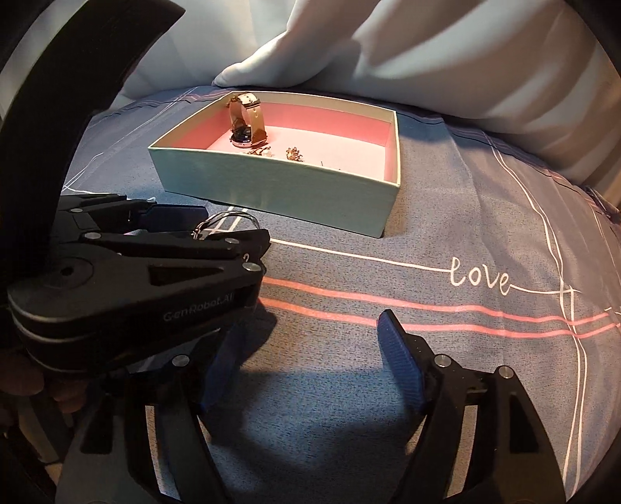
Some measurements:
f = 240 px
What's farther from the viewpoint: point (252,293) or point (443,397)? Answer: point (252,293)
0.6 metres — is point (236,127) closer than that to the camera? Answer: Yes.
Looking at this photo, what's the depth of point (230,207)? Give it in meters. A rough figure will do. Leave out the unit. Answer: 0.18
